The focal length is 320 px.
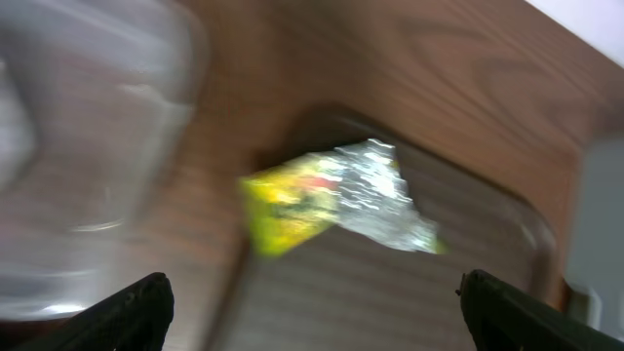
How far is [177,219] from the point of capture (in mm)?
219

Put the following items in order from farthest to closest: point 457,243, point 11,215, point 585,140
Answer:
point 585,140
point 457,243
point 11,215

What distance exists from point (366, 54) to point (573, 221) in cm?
30.6

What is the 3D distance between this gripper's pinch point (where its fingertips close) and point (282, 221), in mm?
142

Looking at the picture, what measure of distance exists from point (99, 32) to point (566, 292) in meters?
0.493

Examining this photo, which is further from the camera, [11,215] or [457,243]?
[457,243]

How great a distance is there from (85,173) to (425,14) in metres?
0.307

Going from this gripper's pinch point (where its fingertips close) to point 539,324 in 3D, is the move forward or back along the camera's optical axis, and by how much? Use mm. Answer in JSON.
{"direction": "back", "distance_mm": 35}

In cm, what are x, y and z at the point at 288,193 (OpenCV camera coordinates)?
(-1.9, 1.3, 23.5)

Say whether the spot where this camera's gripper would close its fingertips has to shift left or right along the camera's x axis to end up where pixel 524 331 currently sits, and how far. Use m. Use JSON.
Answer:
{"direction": "right", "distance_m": 0.044}

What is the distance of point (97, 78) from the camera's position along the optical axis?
204 millimetres

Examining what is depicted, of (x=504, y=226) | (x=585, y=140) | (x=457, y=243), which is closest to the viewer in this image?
(x=457, y=243)

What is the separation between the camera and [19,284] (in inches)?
7.39

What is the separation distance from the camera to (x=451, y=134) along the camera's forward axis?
30.2 cm

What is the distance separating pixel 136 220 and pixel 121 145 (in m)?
0.051

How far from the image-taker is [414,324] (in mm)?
280

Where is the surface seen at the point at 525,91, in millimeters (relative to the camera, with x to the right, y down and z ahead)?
(226, -91, 337)

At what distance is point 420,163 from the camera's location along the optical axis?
286 mm

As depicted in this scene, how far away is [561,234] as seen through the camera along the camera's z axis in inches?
13.72

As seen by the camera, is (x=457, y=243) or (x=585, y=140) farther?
(x=585, y=140)

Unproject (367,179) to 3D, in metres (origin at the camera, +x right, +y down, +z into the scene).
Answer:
(0.042, 0.003, 0.253)

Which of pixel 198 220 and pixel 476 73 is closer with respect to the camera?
pixel 198 220

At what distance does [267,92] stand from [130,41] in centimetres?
9.7

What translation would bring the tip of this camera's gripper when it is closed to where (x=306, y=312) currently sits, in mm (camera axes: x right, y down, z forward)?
(-5, 73, 152)

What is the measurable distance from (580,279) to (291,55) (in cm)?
37.5

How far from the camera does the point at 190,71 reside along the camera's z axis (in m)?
0.224

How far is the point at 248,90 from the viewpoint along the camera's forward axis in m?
0.238
